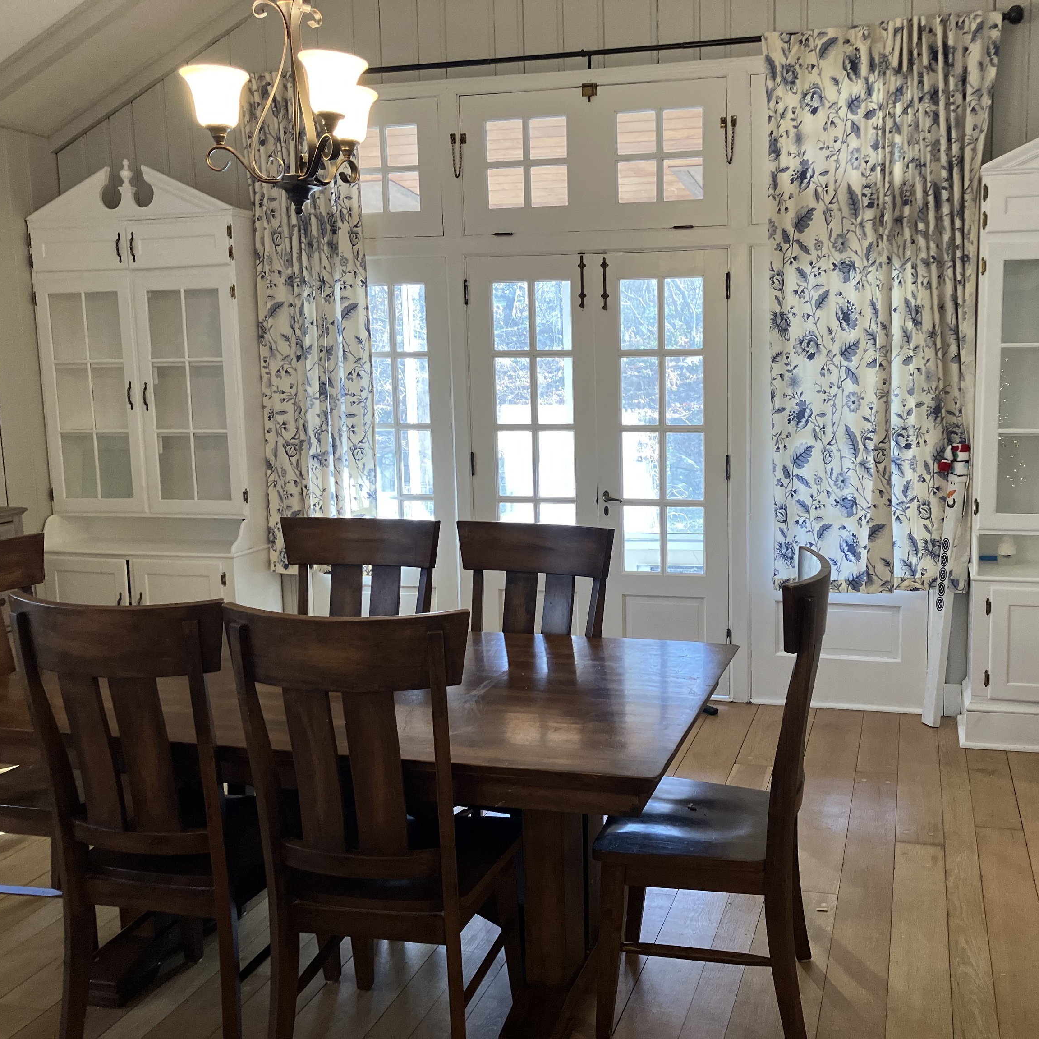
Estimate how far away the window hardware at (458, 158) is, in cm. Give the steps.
Opposite edges: (459, 133), (458, 177)
True size ≈ 20.0 cm
Apparent size = √((459 - 458)² + (177 - 133)²) = 44 px
Focal length ≈ 1120 px
Distance = focal length × true size / apparent size = 1120 × 20.0 / 44 = 509.1 cm
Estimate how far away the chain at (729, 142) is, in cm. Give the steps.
Opposite edges: (729, 115), (728, 164)
True size ≈ 20.7 cm
Apparent size = √((729 - 728)² + (164 - 115)²) = 49 px
Distance = focal length × true size / apparent size = 1120 × 20.7 / 49 = 473.1 cm
